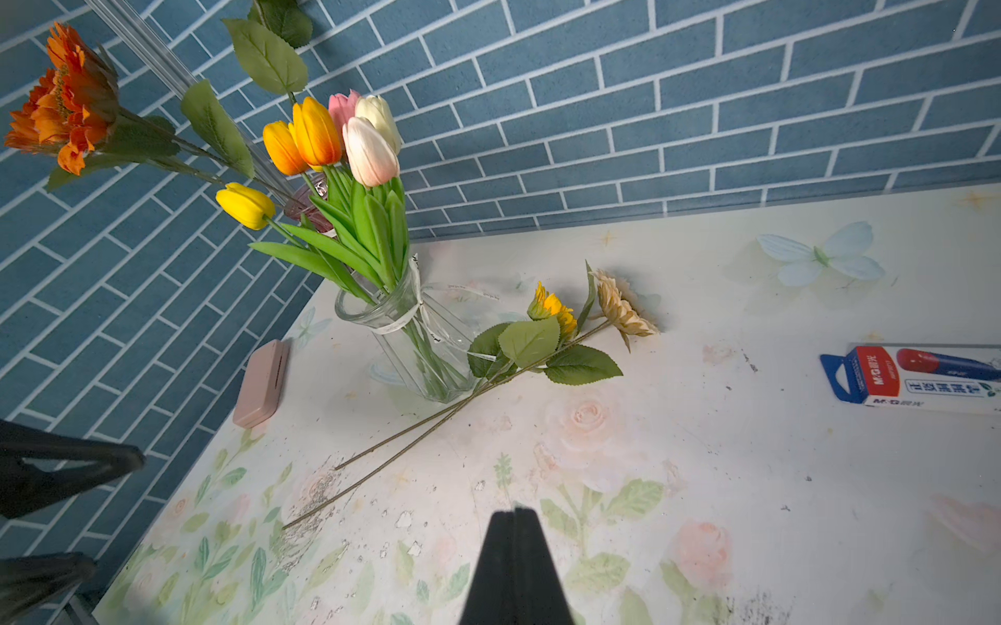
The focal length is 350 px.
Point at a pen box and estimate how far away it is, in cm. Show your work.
Pixel: (920, 378)
Opposite edges: (909, 408), (910, 346)
Apparent span = sqrt((910 - 909)^2 + (408 - 346)^2) = 62 px
Actual span: about 5.3 cm
Distance from the camera = focal length * actual span / apparent span = 350 * 5.3 / 62 = 29.9 cm
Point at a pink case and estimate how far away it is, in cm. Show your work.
Pixel: (259, 384)
Opposite edges: (250, 428), (276, 340)
Apparent span = sqrt((276 - 250)^2 + (428 - 340)^2) = 92 px
Actual span: about 15.8 cm
Distance from the camera = focal length * actual span / apparent span = 350 * 15.8 / 92 = 60.1 cm
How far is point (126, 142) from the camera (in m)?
0.310
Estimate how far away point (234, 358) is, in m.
0.722
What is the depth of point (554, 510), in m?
0.359
